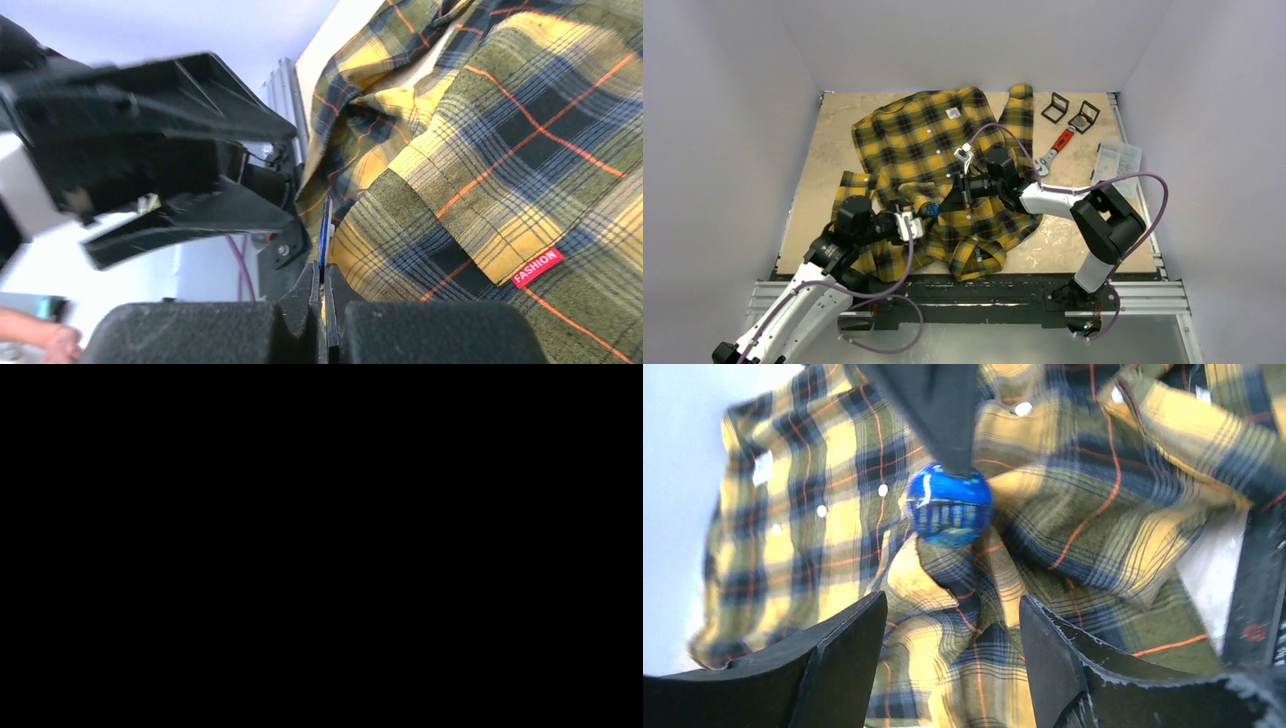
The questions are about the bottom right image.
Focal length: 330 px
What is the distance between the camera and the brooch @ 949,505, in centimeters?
16.0cm
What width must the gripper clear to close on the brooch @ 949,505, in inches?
1.8in
